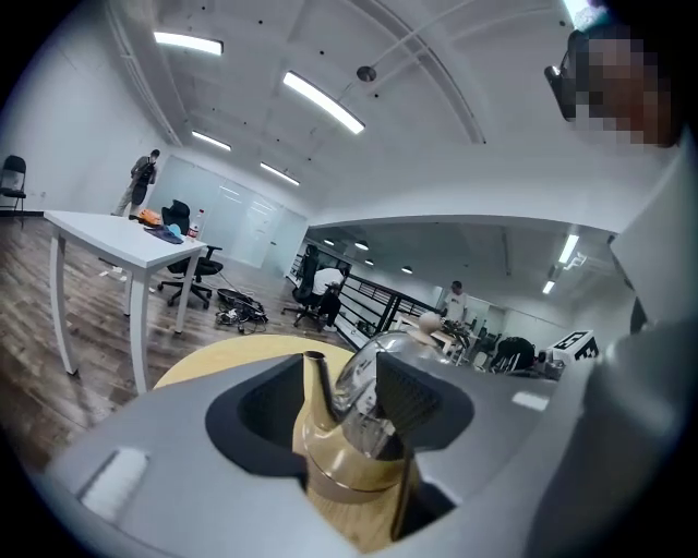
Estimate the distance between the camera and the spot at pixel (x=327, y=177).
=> 4.97 m
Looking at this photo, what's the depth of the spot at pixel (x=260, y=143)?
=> 3.93 m
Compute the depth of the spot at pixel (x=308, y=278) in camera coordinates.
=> 2.41 m
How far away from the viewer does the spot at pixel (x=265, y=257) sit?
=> 5.51 m
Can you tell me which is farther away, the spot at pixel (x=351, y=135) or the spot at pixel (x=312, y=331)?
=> the spot at pixel (x=351, y=135)
